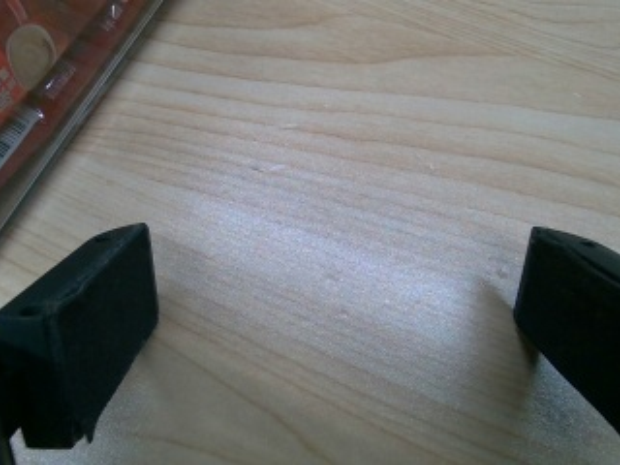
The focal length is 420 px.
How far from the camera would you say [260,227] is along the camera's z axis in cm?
10.8

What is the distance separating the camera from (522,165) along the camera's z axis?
0.12 m

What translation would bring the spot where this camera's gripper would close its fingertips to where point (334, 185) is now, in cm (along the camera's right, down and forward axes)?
(0.1, -1.9, 0.2)

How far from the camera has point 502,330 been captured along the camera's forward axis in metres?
0.10

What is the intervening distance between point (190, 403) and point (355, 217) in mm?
59

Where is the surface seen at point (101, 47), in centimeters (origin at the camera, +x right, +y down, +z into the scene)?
(-5.9, -5.2, 11.7)

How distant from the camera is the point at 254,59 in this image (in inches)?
5.32

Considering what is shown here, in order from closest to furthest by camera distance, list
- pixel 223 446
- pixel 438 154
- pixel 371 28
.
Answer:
pixel 223 446
pixel 438 154
pixel 371 28

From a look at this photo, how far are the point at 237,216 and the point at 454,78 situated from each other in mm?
82

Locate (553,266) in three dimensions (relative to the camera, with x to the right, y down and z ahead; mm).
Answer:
(45, 6, 80)

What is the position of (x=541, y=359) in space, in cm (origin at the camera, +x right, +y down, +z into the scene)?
(5.2, 2.9, 9.6)

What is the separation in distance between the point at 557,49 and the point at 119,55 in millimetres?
141

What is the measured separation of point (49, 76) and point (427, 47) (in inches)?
4.42

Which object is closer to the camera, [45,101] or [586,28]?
[45,101]

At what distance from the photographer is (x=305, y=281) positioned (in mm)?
103

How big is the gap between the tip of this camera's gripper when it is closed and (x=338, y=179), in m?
0.02

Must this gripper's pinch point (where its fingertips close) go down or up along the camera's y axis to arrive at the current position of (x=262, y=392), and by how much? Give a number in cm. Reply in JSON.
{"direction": "down", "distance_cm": 2.8}

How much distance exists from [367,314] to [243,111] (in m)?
0.07

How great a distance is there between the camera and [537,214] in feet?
0.37

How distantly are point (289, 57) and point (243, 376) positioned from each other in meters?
0.10

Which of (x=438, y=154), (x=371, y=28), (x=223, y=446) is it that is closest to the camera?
(x=223, y=446)

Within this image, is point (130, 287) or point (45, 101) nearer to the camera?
point (130, 287)

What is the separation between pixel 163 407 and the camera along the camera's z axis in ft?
0.29

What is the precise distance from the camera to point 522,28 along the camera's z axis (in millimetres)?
145

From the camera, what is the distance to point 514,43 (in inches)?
5.57

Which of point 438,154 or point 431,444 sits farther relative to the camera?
point 438,154

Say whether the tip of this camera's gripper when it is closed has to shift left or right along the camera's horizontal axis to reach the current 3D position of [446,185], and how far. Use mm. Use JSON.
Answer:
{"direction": "right", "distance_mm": 31}
